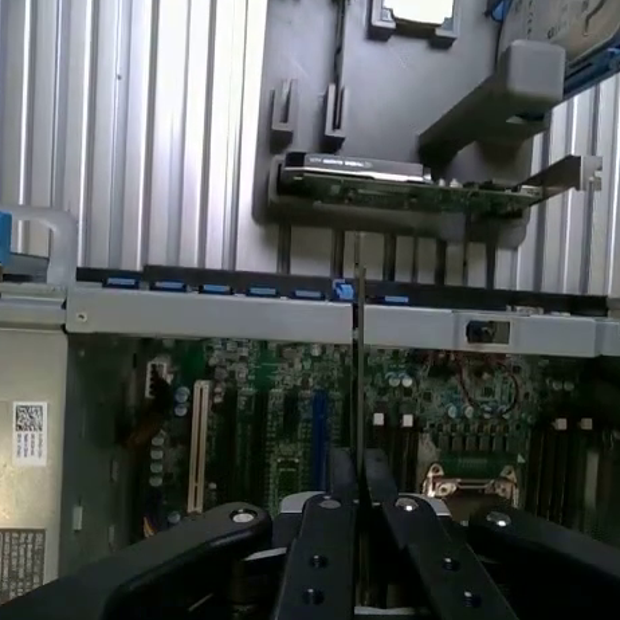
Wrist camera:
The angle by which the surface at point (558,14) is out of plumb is 3 degrees.
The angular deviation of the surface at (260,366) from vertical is 89 degrees.
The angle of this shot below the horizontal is 82 degrees.
